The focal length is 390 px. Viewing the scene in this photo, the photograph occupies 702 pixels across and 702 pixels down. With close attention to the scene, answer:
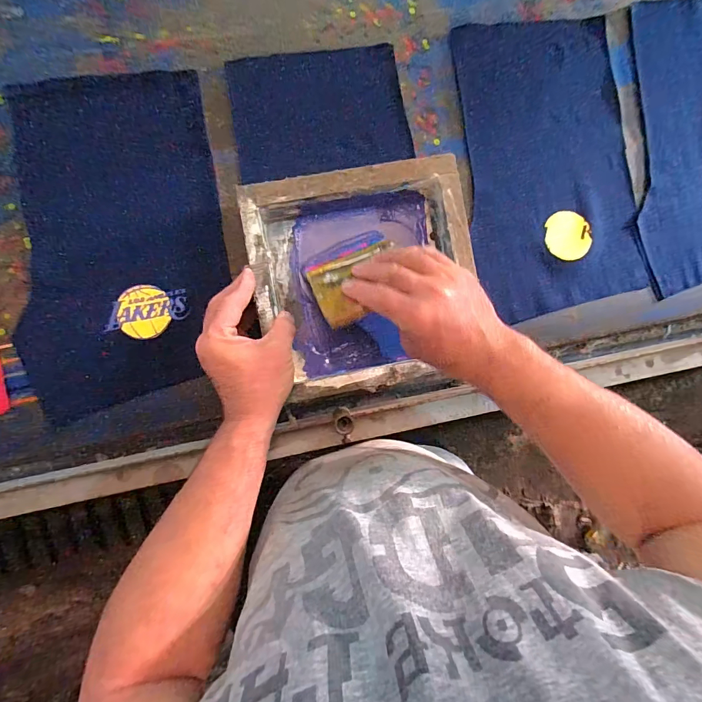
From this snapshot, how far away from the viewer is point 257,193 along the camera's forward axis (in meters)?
0.403

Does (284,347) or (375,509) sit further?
(284,347)

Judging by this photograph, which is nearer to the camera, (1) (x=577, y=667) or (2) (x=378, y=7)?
(1) (x=577, y=667)

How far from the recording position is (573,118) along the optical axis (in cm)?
48.6

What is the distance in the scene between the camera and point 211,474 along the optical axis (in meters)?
0.355

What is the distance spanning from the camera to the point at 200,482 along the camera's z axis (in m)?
0.355

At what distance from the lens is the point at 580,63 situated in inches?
19.21

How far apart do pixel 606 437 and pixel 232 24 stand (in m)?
0.586

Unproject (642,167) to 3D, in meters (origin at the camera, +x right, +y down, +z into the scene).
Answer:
(0.368, -0.232, 0.494)

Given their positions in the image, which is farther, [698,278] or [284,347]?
[698,278]

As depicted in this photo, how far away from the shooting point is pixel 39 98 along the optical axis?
1.407ft

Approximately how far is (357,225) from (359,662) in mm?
407

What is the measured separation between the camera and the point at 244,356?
1.187 ft

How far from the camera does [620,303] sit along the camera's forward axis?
50.3 cm

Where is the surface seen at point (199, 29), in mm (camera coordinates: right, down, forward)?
(-173, -368, 447)

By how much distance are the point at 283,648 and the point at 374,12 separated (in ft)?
2.070

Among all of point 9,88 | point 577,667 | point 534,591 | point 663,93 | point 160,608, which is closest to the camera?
point 577,667

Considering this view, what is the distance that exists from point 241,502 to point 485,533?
0.698 feet

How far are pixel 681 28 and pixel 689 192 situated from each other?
0.686ft

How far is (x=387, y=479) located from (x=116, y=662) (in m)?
0.251

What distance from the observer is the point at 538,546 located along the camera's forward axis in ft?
0.895

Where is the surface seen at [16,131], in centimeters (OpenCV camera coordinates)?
(-36.3, -23.7, 42.4)

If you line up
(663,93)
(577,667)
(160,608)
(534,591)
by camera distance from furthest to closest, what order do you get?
(663,93)
(160,608)
(534,591)
(577,667)
